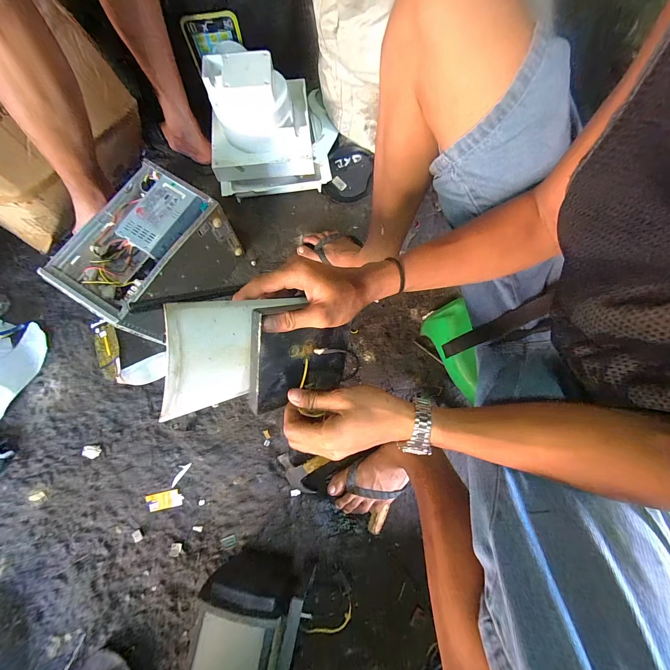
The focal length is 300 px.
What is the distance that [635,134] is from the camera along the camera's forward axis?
210mm

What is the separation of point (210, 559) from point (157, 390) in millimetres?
362

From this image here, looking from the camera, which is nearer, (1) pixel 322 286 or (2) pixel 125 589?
(1) pixel 322 286

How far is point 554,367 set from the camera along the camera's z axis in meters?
0.34

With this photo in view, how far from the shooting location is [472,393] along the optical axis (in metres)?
0.54

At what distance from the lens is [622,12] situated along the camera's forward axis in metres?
0.55

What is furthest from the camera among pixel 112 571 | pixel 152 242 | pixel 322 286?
pixel 112 571

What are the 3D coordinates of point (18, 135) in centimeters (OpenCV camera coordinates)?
(-53.9, -34.0, 50.5)

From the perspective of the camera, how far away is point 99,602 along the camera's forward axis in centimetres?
56.9

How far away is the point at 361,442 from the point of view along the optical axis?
303 millimetres

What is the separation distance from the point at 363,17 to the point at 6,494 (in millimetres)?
1141

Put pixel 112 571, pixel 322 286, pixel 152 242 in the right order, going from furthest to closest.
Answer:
1. pixel 112 571
2. pixel 152 242
3. pixel 322 286

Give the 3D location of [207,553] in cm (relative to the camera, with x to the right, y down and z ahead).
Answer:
(-25.5, 43.7, 59.2)

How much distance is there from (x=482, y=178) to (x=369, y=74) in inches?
15.23

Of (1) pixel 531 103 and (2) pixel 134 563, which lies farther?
(2) pixel 134 563

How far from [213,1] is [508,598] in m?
1.00

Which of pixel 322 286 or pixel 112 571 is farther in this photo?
pixel 112 571

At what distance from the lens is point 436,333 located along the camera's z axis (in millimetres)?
598

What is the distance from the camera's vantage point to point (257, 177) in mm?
728

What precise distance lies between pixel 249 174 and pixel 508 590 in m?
0.83

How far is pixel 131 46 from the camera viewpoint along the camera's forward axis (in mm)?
556

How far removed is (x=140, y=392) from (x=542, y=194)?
31.01 inches

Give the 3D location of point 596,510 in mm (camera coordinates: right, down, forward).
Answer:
(234, 157, 265)
